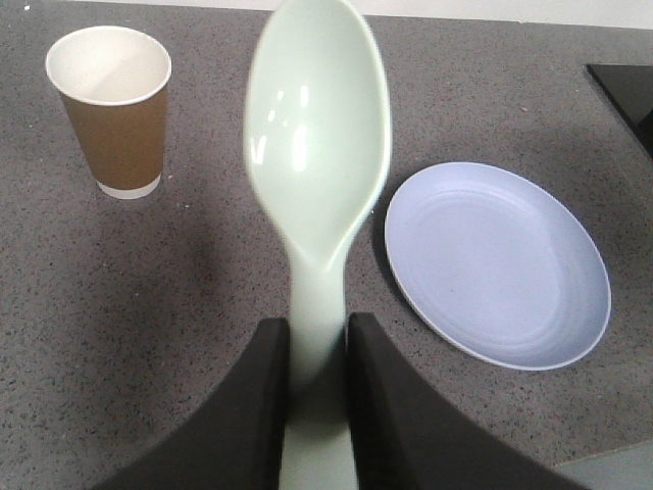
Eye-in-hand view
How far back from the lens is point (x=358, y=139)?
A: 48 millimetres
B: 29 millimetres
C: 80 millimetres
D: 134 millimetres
D: 134 millimetres
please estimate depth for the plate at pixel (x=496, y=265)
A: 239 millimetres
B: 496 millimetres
B: 496 millimetres
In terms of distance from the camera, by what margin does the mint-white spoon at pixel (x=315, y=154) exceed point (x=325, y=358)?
23 millimetres
